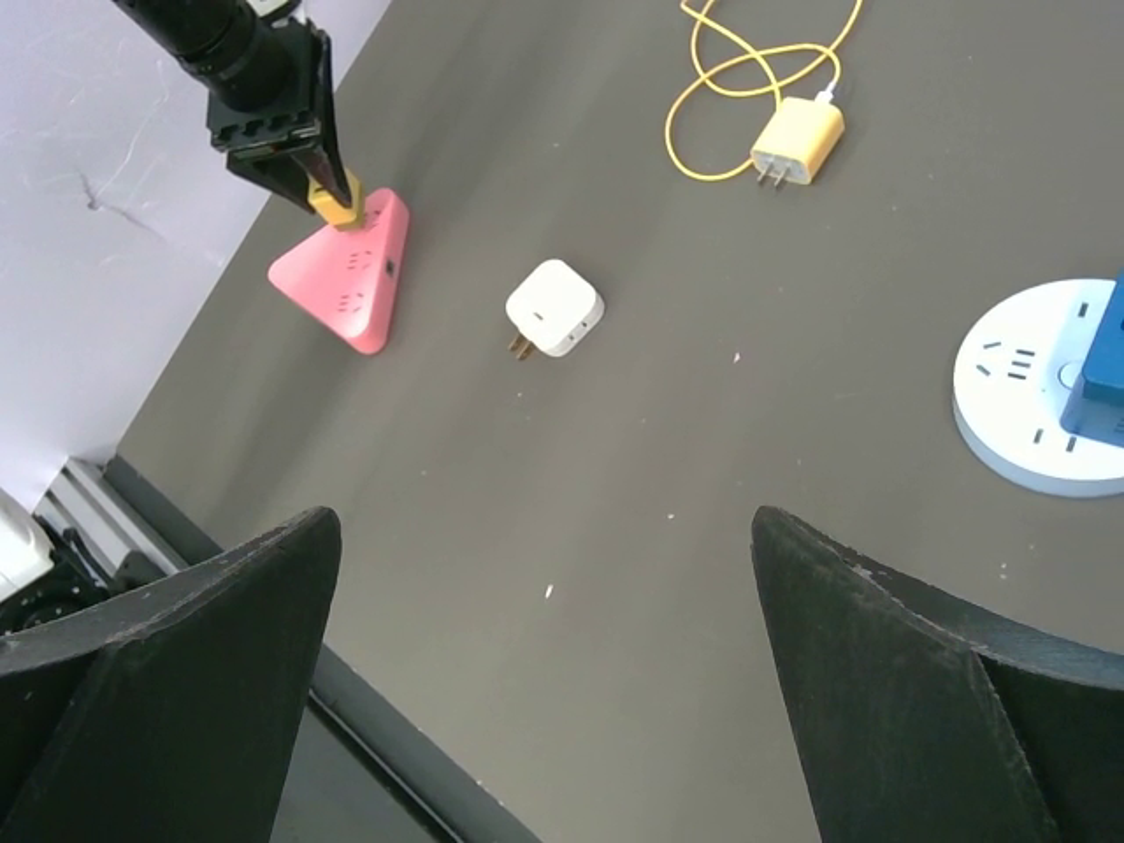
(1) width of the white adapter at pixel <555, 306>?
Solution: Roughly 2.9 inches
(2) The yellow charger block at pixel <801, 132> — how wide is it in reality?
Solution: Roughly 1.7 inches
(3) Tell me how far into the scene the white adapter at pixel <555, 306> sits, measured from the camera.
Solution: Roughly 19.2 inches
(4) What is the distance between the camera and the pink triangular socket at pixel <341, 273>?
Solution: Roughly 22.9 inches
